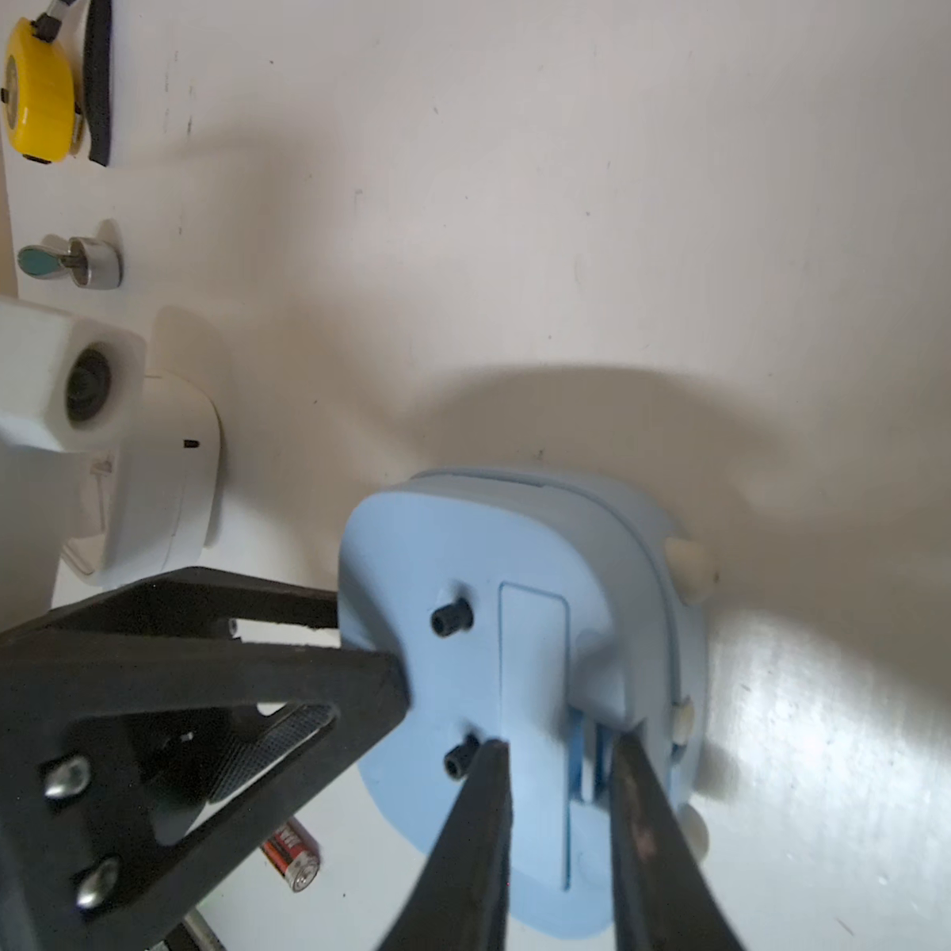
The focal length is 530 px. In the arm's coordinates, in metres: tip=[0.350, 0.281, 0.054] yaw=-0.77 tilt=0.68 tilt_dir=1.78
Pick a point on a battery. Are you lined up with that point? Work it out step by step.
Battery: pixel (291, 853)
Spot straight below the gripper: (573, 747)
Offset right in the picture ≈ -0.174 m
Offset up in the picture ≈ -0.131 m
Picture right, in the arm's axes = (cos(yaw), sin(yaw)) = (cos(-0.77), sin(-0.77)) = (0.718, -0.696)
Picture up, in the arm's axes = (-sin(yaw), cos(yaw)) = (0.696, 0.718)
Move = offset right × picture right + offset up × picture up = -0.174 × (0.718, -0.696) + (-0.131) × (0.696, 0.718) = (-0.216, 0.027) m
Target = tip + move = (0.350, 0.281) + (-0.216, 0.027) = (0.134, 0.308) m
Length of the move = √((-0.216)² + 0.027²) = 0.218 m
Lined up (within 0.02 m)? 0.218 ≥ 0.02, so no
